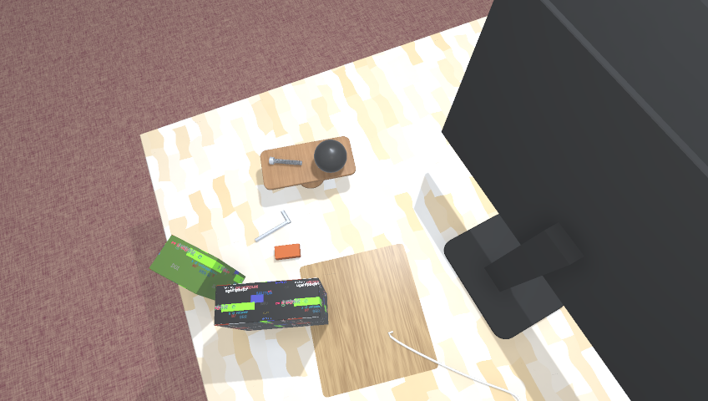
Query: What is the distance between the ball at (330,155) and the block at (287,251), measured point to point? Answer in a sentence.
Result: distance from the ball at (330,155) to the block at (287,251) is roughly 0.219 m
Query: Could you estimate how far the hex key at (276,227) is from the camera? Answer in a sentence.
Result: The range from the camera to the hex key at (276,227) is 0.826 m.
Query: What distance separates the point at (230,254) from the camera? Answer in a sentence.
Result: The image puts the point at (230,254) at a depth of 0.813 m.
